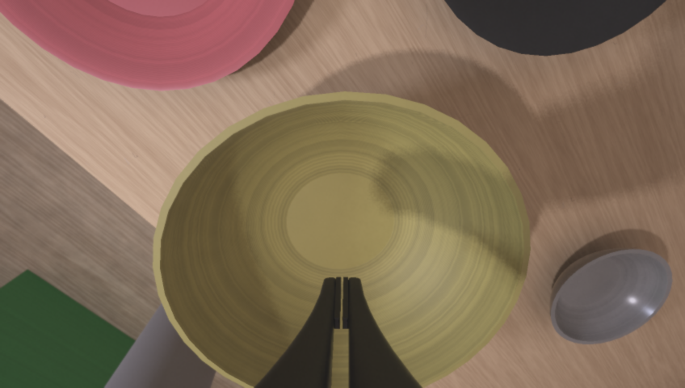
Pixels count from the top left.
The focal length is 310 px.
Query: Can you tell how far the bowl at pixel (342, 219) is from the camera?
1) 10.5 centimetres
2) 20.1 centimetres
Result: 2) 20.1 centimetres
Query: The spot at pixel (116, 54) is how far from the camera?
1) 14.9 centimetres
2) 9.5 centimetres
Result: 1) 14.9 centimetres
Query: Please give distance of the bowl at pixel (342, 219) from the spot at pixel (319, 52).
1) 9.9 centimetres
2) 4.5 centimetres
Result: 1) 9.9 centimetres
Query: I need to know: is the spot at pixel (577, 166) nearer the camera than the spot at pixel (390, 141) is?
1) No
2) Yes
Result: 1) No
Query: How far back from the lens is the spot at pixel (319, 52)?
1) 6.8 centimetres
2) 16.6 centimetres
3) 4.3 centimetres
4) 10.6 centimetres
Result: 2) 16.6 centimetres
Query: Can you estimate how far the spot at pixel (577, 166) is from the spot at pixel (390, 141)?
1) 7.6 centimetres
2) 13.1 centimetres
Result: 2) 13.1 centimetres
